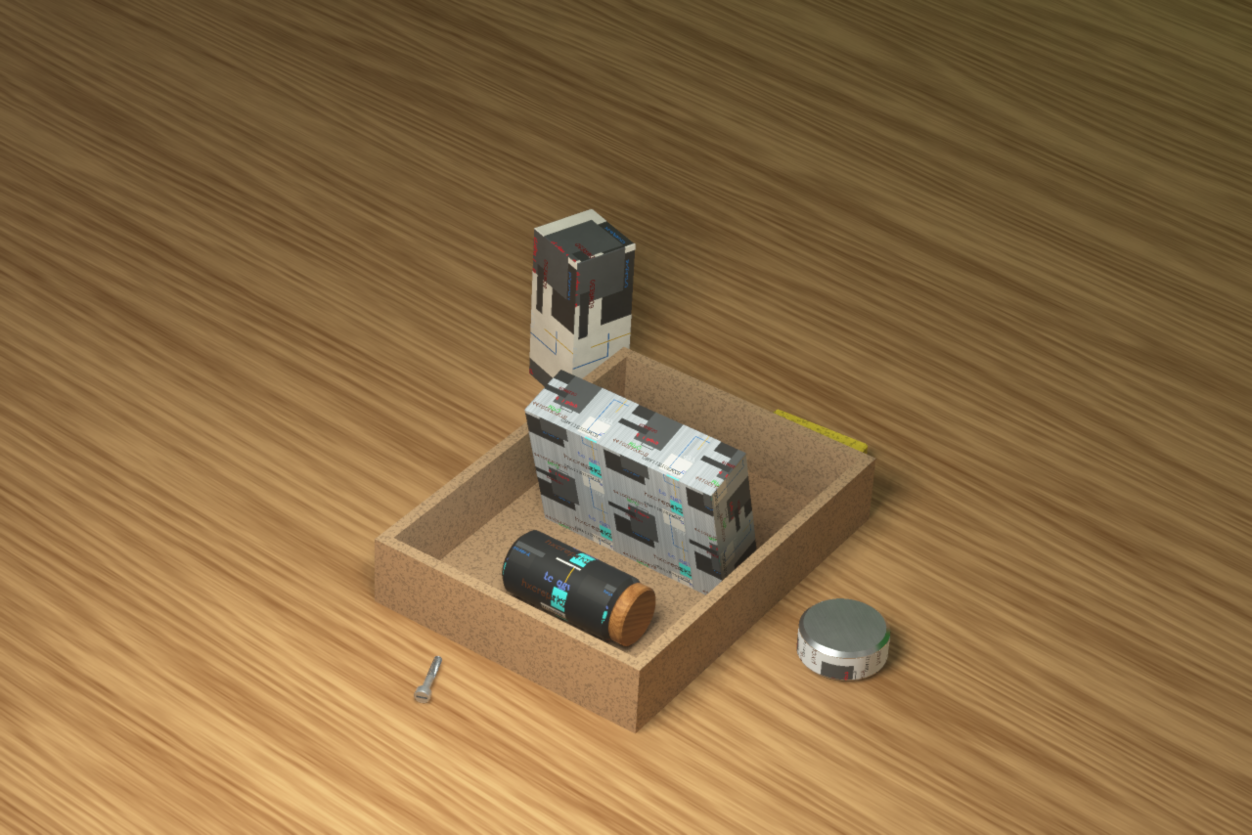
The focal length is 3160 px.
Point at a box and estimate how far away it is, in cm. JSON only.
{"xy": [641, 483], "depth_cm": 292.9}
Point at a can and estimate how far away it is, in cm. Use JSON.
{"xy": [843, 639], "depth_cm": 290.4}
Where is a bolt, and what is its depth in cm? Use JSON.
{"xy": [424, 689], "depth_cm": 285.2}
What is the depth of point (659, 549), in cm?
299.1
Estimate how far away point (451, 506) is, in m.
3.001
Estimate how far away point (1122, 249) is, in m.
3.526
